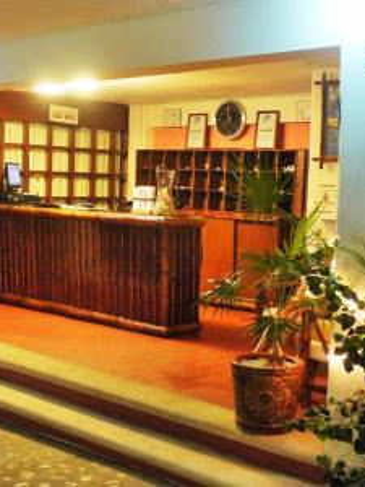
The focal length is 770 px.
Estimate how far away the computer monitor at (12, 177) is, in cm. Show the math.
Edges: (12, 162), (13, 192)
True size ≈ 33.4 cm
Apparent size = sqrt((13 - 12)^2 + (192 - 162)^2) = 30 px
Distance = focal length * true size / apparent size = 770 * 33.4 / 30 = 857.3 cm
